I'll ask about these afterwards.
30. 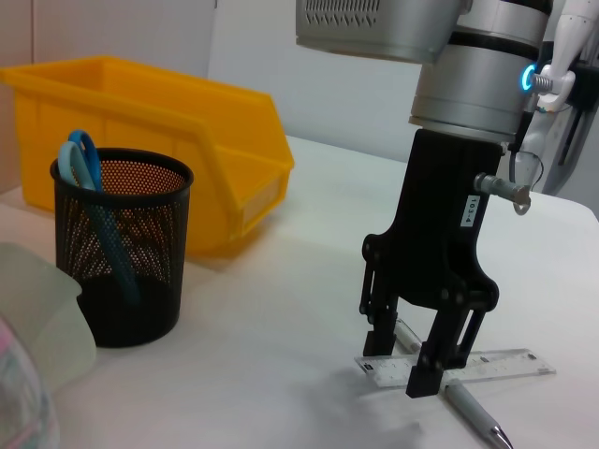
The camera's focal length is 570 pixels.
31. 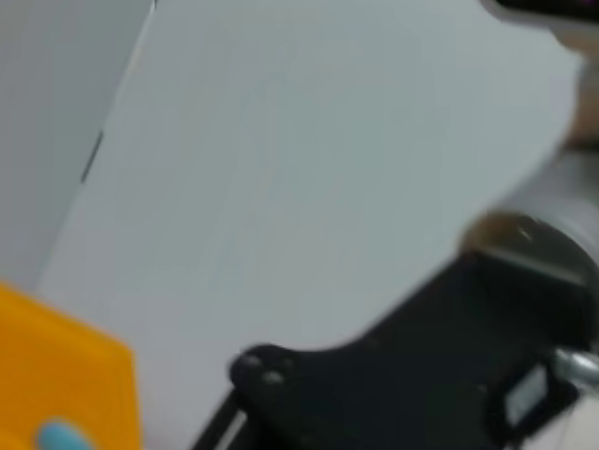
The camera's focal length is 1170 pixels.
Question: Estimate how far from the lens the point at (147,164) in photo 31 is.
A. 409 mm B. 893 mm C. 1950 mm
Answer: B.

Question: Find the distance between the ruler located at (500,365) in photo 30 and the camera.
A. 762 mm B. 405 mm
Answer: B.

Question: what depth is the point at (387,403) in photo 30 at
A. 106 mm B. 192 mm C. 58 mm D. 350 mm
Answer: D.

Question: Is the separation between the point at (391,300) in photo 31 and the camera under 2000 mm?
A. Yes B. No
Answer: A.

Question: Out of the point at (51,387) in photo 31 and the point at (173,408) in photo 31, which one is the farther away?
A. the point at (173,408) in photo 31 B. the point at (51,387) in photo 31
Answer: A.

